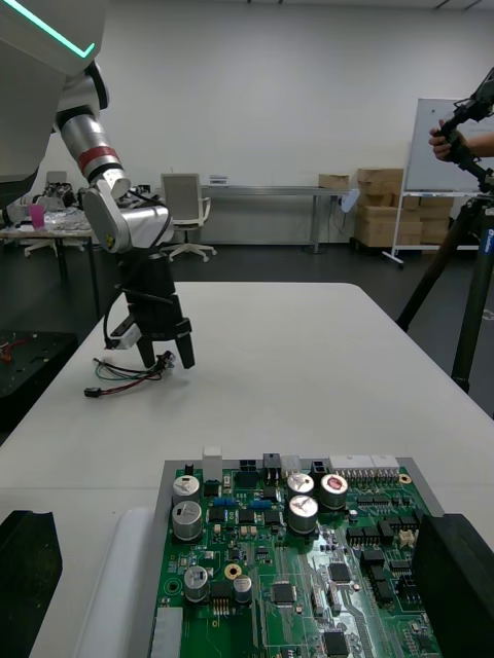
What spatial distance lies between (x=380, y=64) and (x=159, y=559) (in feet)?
19.47

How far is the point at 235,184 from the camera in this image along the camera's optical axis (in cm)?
525.1

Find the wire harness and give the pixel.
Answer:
(126, 373)

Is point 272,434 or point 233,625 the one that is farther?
point 272,434

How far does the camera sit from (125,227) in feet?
1.99

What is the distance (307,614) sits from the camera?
0.21 meters

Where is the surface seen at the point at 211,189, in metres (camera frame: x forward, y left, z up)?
(5.193, 0.382, 1.808)

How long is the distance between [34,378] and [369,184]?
4682mm

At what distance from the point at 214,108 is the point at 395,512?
17.924 ft

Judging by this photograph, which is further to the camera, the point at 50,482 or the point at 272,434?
the point at 272,434

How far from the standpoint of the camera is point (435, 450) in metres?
0.55

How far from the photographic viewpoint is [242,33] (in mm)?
4670

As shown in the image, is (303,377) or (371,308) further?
(371,308)

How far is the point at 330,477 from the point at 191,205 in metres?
4.50

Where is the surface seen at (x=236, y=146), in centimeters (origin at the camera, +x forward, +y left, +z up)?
(507.7, 6.4, 231.7)

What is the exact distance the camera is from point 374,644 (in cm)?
19.5

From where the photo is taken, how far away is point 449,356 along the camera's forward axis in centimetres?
258.7

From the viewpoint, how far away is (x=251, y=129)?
5.01m
